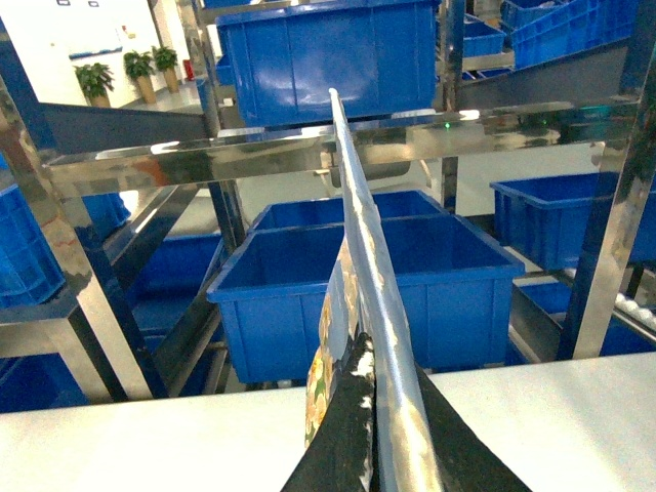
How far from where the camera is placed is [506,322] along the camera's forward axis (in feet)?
2.107

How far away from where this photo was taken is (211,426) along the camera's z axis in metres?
0.554

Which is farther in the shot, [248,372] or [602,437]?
[248,372]

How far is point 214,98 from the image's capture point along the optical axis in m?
1.069

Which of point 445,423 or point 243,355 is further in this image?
point 243,355

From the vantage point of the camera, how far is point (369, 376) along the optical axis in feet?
0.254

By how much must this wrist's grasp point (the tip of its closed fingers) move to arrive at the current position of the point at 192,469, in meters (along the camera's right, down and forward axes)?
(-0.188, 0.239, 0.403)

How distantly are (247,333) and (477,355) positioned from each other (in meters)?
0.367

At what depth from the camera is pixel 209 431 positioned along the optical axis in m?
0.550

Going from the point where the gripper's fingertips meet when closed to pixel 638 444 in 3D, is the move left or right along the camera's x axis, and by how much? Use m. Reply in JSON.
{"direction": "right", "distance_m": 0.333}

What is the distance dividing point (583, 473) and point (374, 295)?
0.503 meters

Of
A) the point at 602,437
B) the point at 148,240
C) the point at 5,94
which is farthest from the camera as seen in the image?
the point at 148,240

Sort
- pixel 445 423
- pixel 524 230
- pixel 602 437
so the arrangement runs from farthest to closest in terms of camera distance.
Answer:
pixel 524 230 > pixel 602 437 > pixel 445 423

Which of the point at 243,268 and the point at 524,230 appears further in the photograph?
the point at 524,230

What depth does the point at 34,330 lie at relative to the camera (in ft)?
1.810

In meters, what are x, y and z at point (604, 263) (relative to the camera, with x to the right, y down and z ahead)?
(0.327, 0.009, 0.507)

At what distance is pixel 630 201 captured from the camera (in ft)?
1.519

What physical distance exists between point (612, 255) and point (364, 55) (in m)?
0.461

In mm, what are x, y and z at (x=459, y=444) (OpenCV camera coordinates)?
(19, 30, 66)

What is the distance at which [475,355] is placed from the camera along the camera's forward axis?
2.184 feet

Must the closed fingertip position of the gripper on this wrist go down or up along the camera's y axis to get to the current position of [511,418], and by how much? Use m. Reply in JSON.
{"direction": "down", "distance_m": 0.181}

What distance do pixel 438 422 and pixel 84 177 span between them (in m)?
0.488

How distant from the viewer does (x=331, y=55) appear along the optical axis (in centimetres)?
66.1

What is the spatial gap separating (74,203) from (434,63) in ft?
1.834

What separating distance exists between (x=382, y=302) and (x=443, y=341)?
0.605 metres

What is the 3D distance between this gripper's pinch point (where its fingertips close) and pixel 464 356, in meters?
0.613

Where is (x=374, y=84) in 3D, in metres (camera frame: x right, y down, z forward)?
(0.059, -0.282, 0.676)
